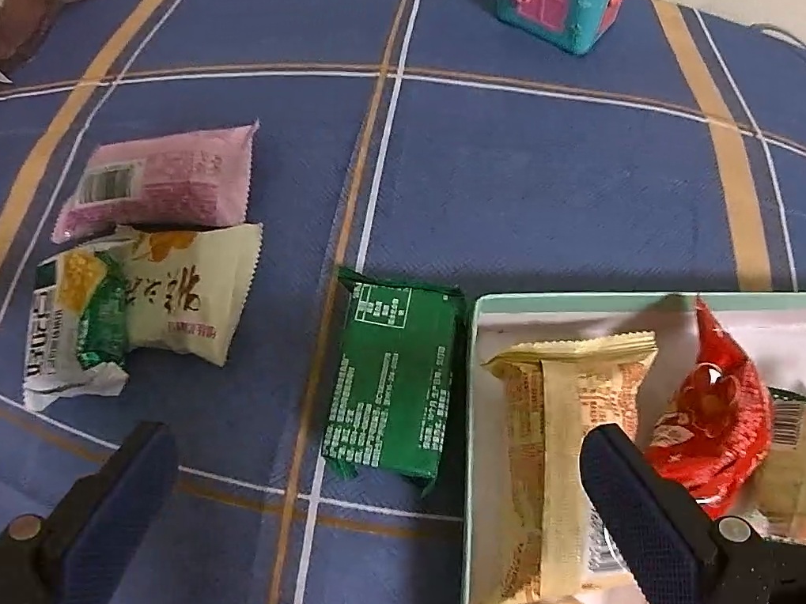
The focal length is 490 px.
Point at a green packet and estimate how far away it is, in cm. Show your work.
Location: (394, 381)
Endpoints: (336, 372), (451, 389)
Apparent size = sqrt((451 - 336)^2 + (389 - 372)^2) = 116 px
Actual size: about 4.1 cm
Distance = focal length * actual size / apparent size = 490 * 4.1 / 116 = 17.3 cm
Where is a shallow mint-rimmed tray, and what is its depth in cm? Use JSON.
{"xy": [683, 301], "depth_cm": 17.0}
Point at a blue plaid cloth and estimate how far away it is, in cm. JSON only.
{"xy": [524, 167], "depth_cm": 23.1}
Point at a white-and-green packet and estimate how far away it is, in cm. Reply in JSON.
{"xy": [70, 341], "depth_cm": 16.9}
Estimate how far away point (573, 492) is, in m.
0.130
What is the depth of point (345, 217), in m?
0.225
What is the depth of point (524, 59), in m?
0.270
